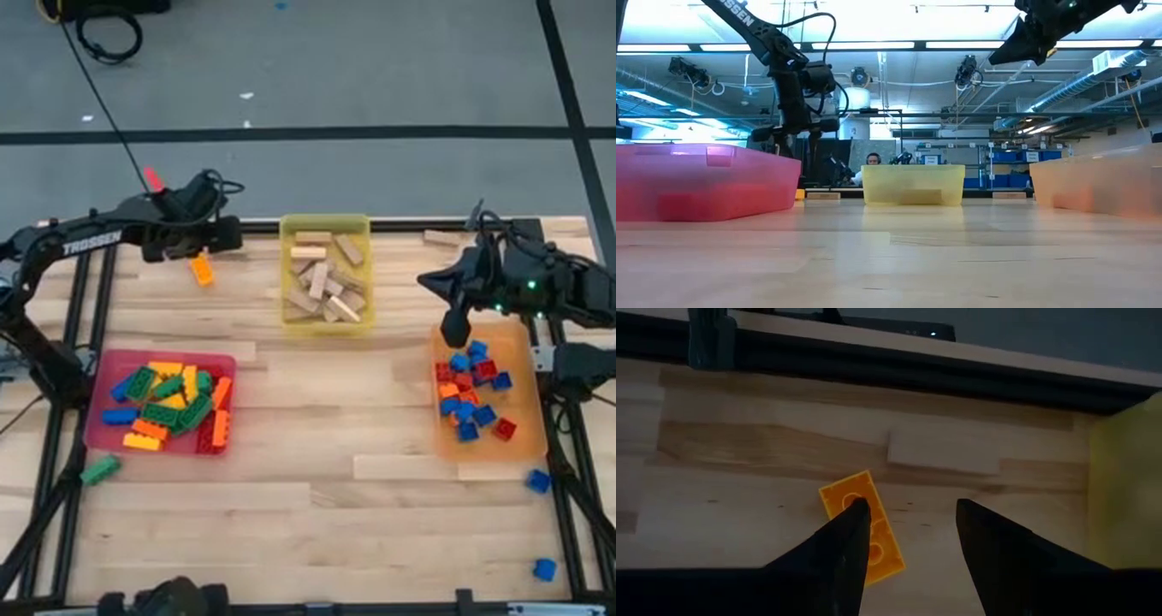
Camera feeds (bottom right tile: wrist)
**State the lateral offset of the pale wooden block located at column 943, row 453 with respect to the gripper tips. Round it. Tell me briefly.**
Approximately 1 inch right.

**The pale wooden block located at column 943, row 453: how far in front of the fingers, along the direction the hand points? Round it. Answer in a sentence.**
The pale wooden block located at column 943, row 453 is 3 inches ahead.

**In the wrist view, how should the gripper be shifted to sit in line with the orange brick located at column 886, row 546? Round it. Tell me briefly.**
Roughly 1 inch left and 2 inches down.

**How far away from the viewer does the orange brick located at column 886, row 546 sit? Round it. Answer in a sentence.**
It's roughly 7 inches from the lens.

